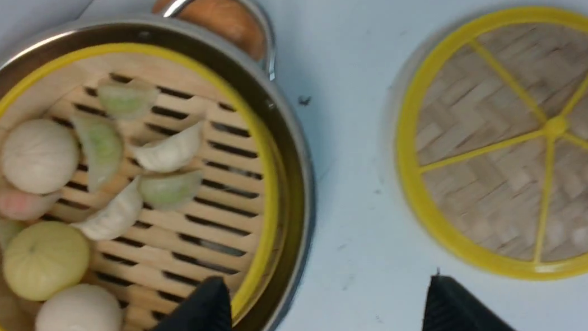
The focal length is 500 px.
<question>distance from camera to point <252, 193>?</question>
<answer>34.8 cm.</answer>
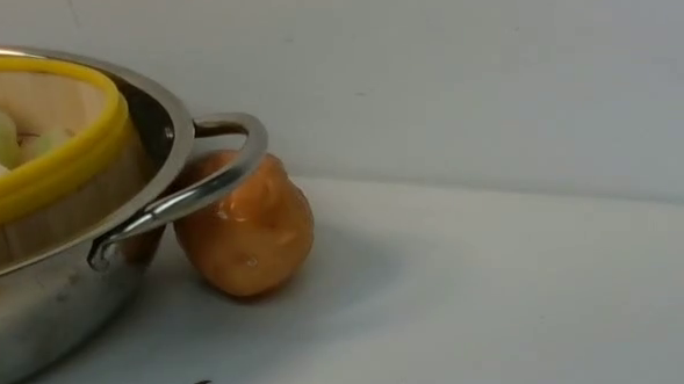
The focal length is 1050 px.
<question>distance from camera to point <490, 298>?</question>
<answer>48.2 cm.</answer>
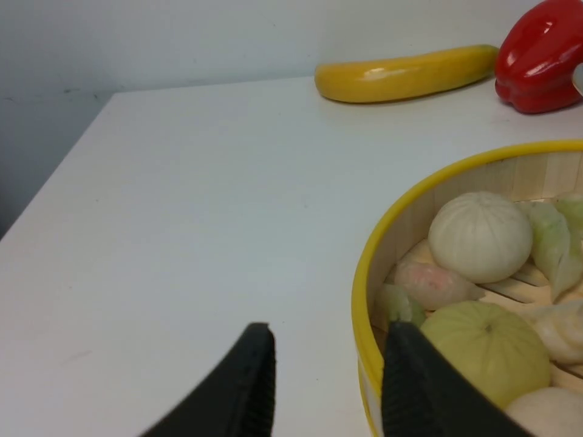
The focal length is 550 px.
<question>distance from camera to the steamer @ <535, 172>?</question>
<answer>31.8 cm.</answer>
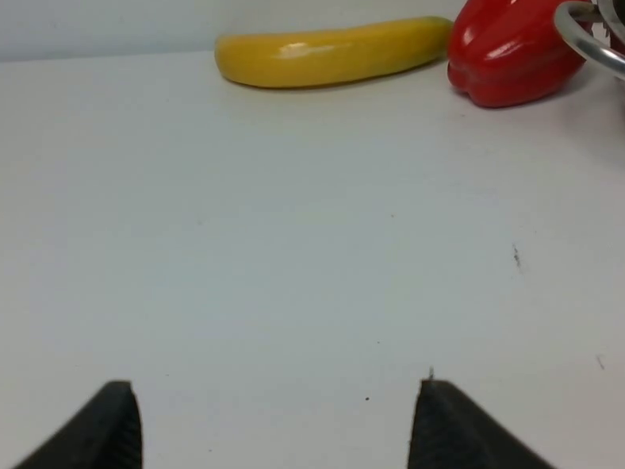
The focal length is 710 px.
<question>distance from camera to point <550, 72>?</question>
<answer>44.4 cm.</answer>
